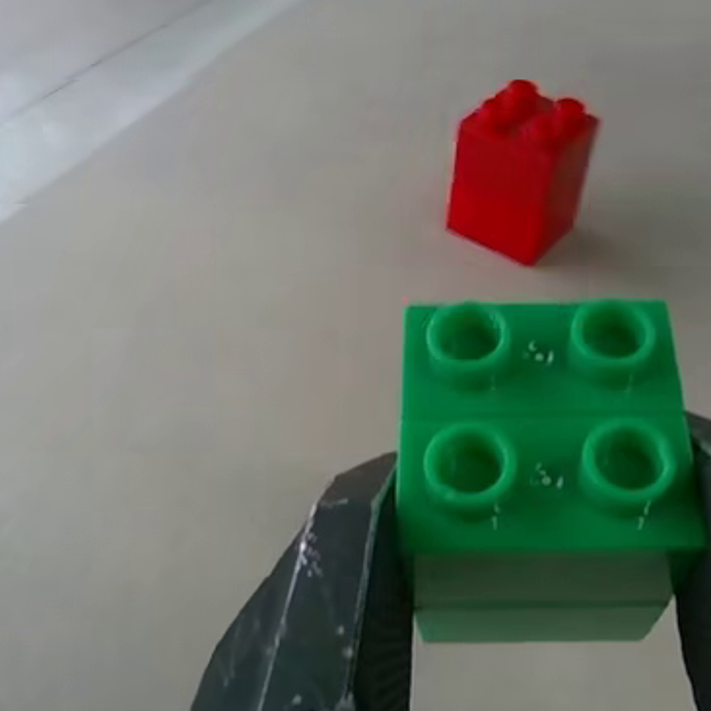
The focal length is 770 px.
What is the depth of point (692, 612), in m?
0.08
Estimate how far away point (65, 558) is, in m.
0.16
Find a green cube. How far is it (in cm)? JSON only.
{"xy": [548, 494], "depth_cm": 8.4}
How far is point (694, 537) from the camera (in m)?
0.08
